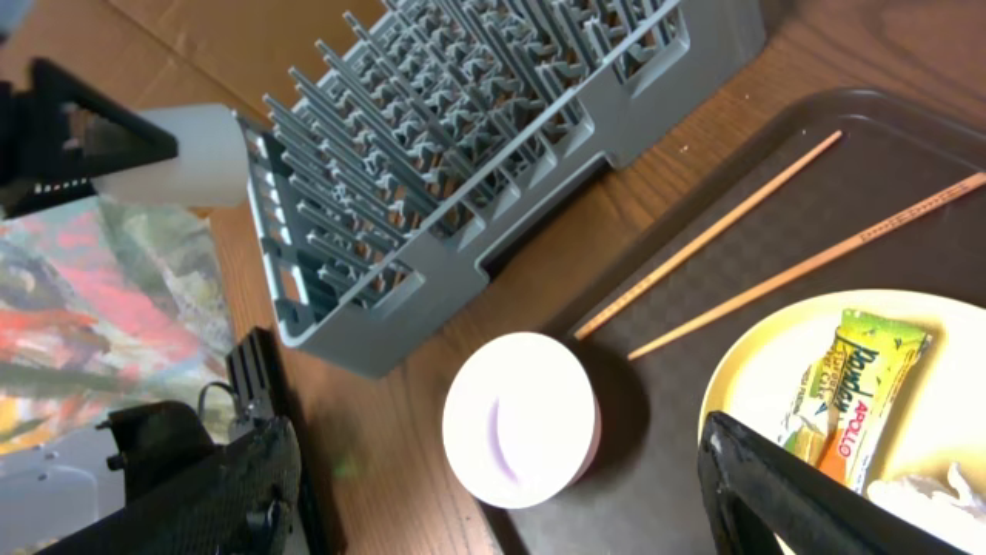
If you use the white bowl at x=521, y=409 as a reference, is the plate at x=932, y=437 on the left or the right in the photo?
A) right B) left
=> A) right
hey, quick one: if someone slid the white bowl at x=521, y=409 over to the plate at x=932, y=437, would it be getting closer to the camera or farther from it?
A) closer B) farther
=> A) closer
